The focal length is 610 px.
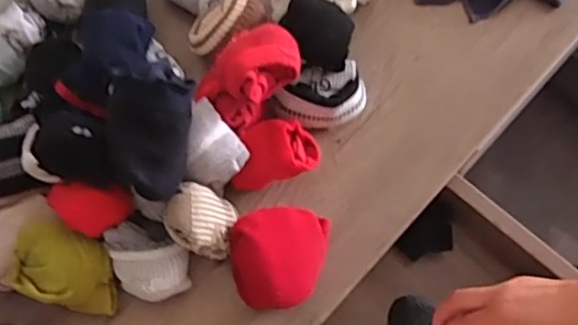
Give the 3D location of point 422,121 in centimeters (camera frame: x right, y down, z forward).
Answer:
(12.5, -3.8, 57.0)

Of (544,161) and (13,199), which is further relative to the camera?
(544,161)

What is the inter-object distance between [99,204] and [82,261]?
52 mm

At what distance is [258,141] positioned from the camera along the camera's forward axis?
1.730 ft

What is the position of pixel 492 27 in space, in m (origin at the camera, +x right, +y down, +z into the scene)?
(0.197, -0.130, 0.590)

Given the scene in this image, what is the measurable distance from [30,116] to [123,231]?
0.462 ft

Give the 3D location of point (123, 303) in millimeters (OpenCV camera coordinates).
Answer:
(-146, 124, 542)

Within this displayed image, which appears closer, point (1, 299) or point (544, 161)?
point (1, 299)

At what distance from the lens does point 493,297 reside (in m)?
0.495

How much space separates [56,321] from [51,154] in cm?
15.8

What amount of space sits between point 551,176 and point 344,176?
810mm

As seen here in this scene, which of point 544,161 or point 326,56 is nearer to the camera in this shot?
point 326,56

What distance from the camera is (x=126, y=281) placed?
513 mm

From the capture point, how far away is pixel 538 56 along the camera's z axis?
583mm

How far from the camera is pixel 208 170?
51.0 cm

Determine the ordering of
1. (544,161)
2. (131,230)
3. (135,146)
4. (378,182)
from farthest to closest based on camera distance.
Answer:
(544,161), (378,182), (131,230), (135,146)

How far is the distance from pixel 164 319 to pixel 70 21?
30.4 centimetres

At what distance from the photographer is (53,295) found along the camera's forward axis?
1.658 feet

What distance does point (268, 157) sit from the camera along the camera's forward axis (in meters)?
0.524

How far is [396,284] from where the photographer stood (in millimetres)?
671

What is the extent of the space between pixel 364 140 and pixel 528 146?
75.7 centimetres

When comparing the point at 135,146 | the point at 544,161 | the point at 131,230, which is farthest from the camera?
the point at 544,161

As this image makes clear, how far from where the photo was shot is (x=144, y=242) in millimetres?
511
